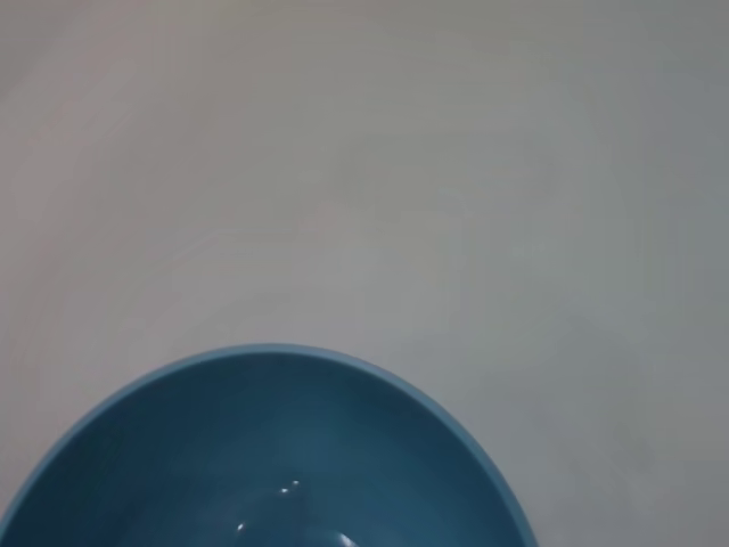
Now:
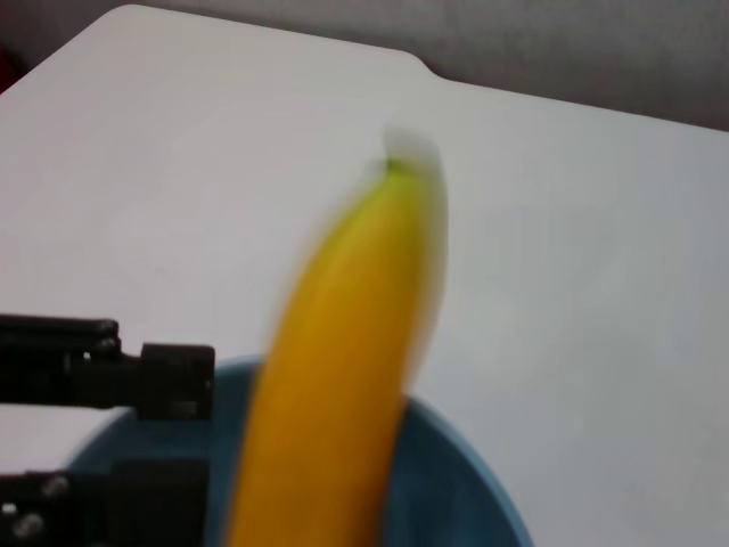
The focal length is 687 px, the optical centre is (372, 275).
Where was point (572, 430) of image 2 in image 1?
[344, 195]
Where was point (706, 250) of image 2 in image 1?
[473, 19]
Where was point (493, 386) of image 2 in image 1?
[270, 169]
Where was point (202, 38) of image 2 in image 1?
out of view
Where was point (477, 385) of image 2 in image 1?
[255, 170]
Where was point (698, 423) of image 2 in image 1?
[460, 170]
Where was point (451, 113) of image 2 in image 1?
out of view
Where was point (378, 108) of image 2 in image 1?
out of view
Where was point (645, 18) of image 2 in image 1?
out of view
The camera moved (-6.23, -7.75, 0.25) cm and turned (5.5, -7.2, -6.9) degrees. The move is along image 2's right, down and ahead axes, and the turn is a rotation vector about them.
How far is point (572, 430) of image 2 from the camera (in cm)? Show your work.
Same point in image 1: (344, 195)
Lens distortion: small
Corrected for the turn = (344, 195) rotated by (-5.5, 7.2, 6.9) degrees = (436, 263)
Disparity in y = 263 - 430 = -167 px
Pixels from centre = 263 - 275 = -12 px
Depth = (focal length * move down - pixels from centre * move ahead) / disparity = (687 * (-7.75) - (-12) * 0.25) / (-167) = (-5324.25 - (-3)) / (-167) = -5321.25 / (-167) = 31.9 cm
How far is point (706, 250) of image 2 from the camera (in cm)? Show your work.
Same point in image 1: (473, 19)
Lens distortion: small
Corrected for the turn = (473, 19) rotated by (-5.5, 7.2, 6.9) degrees = (585, 104)
Disparity in y = 104 - 250 = -146 px
Pixels from centre = 104 - 275 = -171 px
Depth = (focal length * move down - pixels from centre * move ahead) / disparity = (687 * (-7.75) - (-171) * 0.25) / (-146) = (-5324.25 - (-42.75)) / (-146) = -5281.5 / (-146) = 36.2 cm
